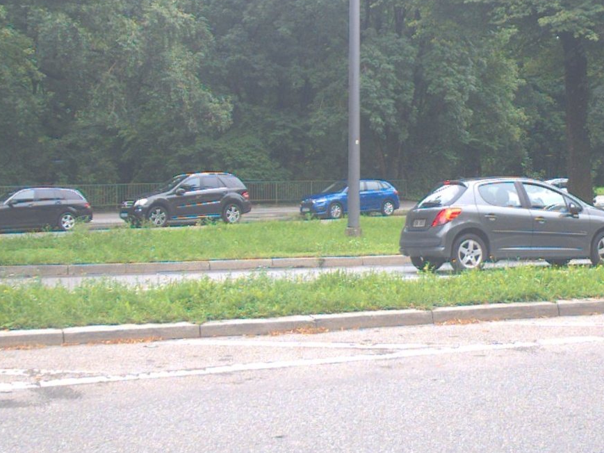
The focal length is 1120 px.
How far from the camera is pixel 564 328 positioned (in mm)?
10322

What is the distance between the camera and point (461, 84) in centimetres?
5055

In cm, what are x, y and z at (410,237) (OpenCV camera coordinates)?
(166, 17, 1717)

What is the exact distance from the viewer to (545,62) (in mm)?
29918

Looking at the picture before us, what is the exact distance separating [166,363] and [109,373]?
0.56 metres

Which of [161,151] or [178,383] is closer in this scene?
[178,383]

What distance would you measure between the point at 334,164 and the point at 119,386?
4744 cm

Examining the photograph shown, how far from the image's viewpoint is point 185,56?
49.8 meters

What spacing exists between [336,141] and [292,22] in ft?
21.5

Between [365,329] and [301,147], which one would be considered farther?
[301,147]

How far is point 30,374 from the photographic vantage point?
27.6 ft

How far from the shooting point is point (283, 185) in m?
53.5

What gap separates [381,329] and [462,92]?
41162mm

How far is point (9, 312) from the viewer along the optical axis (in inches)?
403

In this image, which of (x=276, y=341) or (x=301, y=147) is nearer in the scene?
(x=276, y=341)

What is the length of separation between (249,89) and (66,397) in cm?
5013

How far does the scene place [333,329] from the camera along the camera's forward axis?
10.5m

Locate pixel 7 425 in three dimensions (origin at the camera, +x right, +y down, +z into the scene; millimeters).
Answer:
(-1741, 1123, 6997)

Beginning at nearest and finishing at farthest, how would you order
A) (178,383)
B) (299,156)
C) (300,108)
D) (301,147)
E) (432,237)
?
(178,383)
(432,237)
(301,147)
(300,108)
(299,156)

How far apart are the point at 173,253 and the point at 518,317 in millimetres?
9583

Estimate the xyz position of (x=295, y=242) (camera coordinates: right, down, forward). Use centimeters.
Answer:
(-13, 29, 2112)

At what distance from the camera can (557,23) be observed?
25.5 m

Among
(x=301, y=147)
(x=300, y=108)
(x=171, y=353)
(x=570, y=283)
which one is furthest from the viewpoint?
(x=300, y=108)
